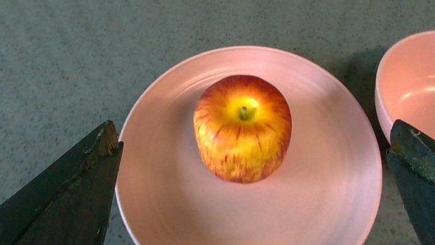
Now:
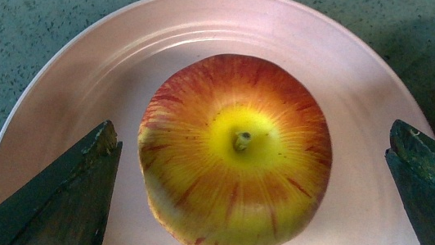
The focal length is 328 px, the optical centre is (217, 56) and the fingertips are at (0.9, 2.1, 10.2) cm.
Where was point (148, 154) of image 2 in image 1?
[199, 121]
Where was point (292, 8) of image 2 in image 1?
[276, 53]
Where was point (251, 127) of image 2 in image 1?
[247, 105]
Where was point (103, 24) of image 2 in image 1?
[165, 75]
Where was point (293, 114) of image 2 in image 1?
[266, 96]
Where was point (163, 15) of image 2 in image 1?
[199, 67]
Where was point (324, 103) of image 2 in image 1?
[304, 107]
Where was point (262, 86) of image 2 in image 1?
[251, 86]
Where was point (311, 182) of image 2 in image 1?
[276, 125]
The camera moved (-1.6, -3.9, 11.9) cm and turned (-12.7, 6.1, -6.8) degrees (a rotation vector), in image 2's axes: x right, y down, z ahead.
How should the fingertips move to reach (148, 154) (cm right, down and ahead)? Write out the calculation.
In image 1: (199, 121)
Lens distortion: small
Corrected for the turn = (199, 121) rotated by (12.7, -6.1, 6.8) degrees = (161, 43)
Parallax in y = 43 - 154 = -111 px
Pixels from centre = 43 - 56 = -13 px
Depth = (focal length * move down - pixels from centre * move ahead) / parallax = (328 * (-3.9) - (-13) * 11.9) / (-111) = (-1279.2 - (-154.7)) / (-111) = -1124.5 / (-111) = 10.1 cm
Right of the camera = (x - centre x) * depth / focal length = (148 - 217) * 10.1 / 328 = -2.1 cm
Down from the camera = (y - centre y) * depth / focal length = (154 - 56) * 10.1 / 328 = 3.0 cm
Offset = (right, down, depth) - fingertips = (-2.1, 3.0, 10.1) - (0.9, 2.1, 10.2) = (-3.0, 0.9, -0.1) cm
Would closing now pinch that exact spot? maybe
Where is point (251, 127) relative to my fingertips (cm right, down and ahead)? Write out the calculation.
In image 1: (247, 105)
Lens distortion: small
Corrected for the turn = (247, 105) rotated by (12.7, -6.1, 6.8) degrees = (210, 33)
Parallax in y = 33 - 127 = -94 px
Pixels from centre = 33 - 56 = -23 px
Depth = (focal length * move down - pixels from centre * move ahead) / parallax = (328 * (-3.9) - (-23) * 11.9) / (-94) = (-1279.2 - (-273.7)) / (-94) = -1005.5 / (-94) = 10.7 cm
Right of the camera = (x - centre x) * depth / focal length = (251 - 217) * 10.7 / 328 = 1.1 cm
Down from the camera = (y - centre y) * depth / focal length = (127 - 56) * 10.7 / 328 = 2.3 cm
Offset = (right, down, depth) - fingertips = (1.1, 2.3, 10.7) - (0.9, 2.1, 10.2) = (0.2, 0.2, 0.5) cm
Would closing now pinch that exact spot? yes
